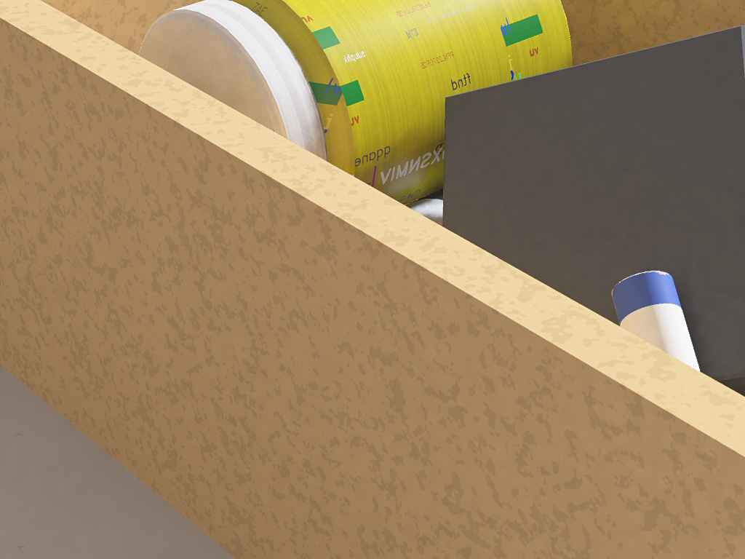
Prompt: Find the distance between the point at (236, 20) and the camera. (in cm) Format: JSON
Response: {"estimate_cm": 44.3}

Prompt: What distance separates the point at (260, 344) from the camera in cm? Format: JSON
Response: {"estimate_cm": 40.5}

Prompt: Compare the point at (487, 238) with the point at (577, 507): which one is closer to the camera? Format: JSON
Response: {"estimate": "point at (577, 507)"}

